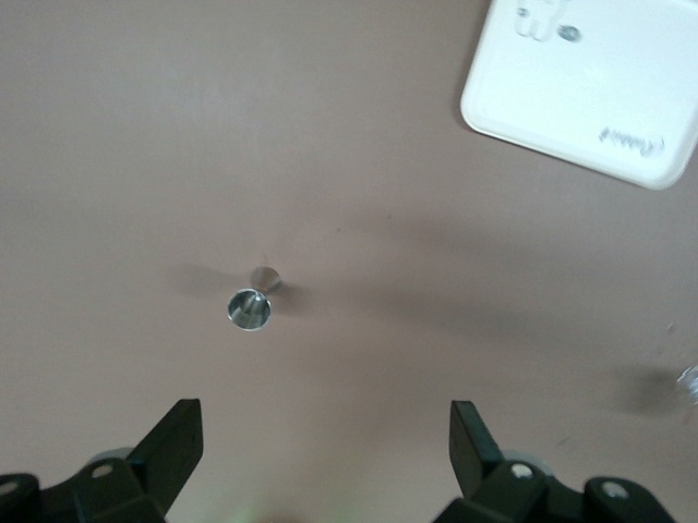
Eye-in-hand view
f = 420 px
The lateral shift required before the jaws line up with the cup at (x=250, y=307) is 105 millimeters left.
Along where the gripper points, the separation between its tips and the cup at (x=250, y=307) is 311 millimeters.
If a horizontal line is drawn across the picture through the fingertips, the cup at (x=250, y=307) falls above it.
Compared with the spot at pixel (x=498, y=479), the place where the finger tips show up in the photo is higher.
